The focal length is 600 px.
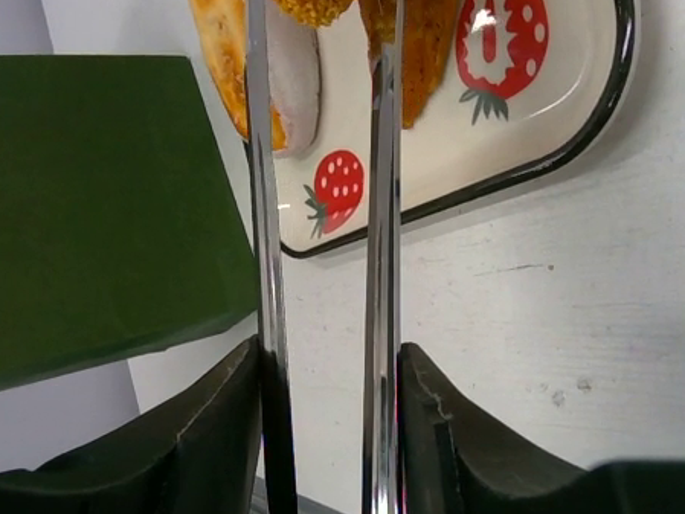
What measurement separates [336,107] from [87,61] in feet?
0.702

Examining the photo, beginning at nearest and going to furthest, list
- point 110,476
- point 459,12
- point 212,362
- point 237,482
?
1. point 110,476
2. point 237,482
3. point 459,12
4. point 212,362

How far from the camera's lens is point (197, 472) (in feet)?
0.264

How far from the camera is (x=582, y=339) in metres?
0.227

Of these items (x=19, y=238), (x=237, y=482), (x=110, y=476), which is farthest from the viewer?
(x=19, y=238)

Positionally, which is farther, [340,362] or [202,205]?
[202,205]

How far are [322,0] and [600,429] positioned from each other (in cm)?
18.9

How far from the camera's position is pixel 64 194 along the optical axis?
39.9 centimetres

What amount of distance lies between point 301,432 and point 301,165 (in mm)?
202

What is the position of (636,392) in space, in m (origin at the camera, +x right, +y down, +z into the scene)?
(0.107, 0.049, 0.211)

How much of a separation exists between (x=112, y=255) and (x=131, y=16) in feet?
0.936

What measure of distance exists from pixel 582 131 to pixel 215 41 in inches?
8.72

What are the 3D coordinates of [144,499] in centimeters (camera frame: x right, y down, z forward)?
(-2.0, 2.5, 6.0)

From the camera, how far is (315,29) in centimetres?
33.3

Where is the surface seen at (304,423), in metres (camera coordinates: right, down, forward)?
(-0.028, 0.123, 0.437)

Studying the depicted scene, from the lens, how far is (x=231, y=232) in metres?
0.455

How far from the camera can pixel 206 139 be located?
468 mm

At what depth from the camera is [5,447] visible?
2.648 ft

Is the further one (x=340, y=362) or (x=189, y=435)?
(x=340, y=362)

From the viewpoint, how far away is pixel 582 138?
198 mm

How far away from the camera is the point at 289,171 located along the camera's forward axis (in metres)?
0.380

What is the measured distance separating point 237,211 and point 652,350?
0.328 metres

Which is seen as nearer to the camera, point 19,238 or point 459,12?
point 459,12
